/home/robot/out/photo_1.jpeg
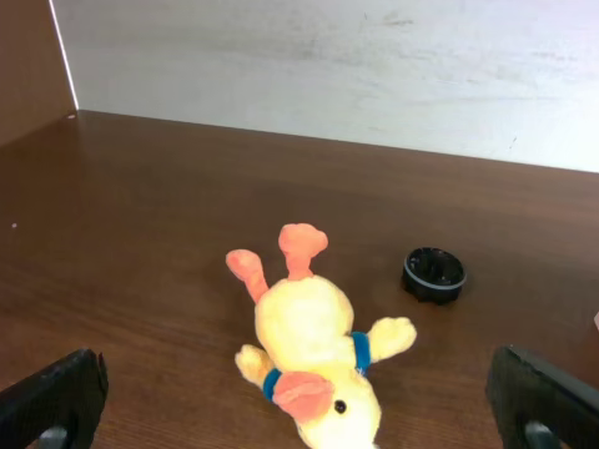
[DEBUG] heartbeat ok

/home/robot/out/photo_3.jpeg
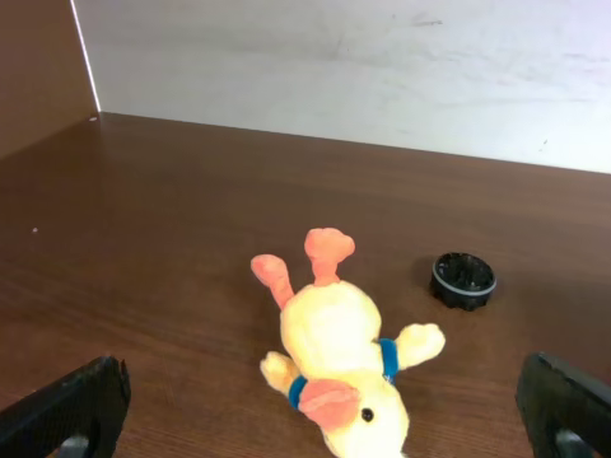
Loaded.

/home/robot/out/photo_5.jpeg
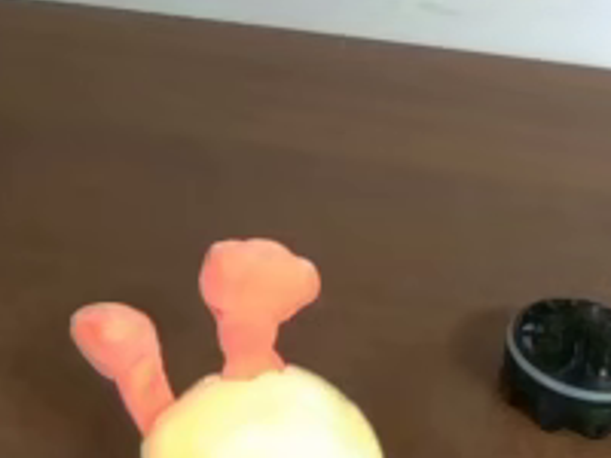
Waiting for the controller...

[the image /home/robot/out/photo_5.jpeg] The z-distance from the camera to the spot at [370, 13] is 62 centimetres.
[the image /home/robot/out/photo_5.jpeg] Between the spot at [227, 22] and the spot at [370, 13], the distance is 9 centimetres.
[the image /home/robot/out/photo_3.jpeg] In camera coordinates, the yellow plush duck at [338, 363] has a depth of 24 centimetres.
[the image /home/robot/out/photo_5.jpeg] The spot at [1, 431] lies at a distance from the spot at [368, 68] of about 34 centimetres.
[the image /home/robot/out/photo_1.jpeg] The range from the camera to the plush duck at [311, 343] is 24 centimetres.
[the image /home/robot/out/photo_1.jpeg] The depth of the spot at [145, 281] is 36 centimetres.
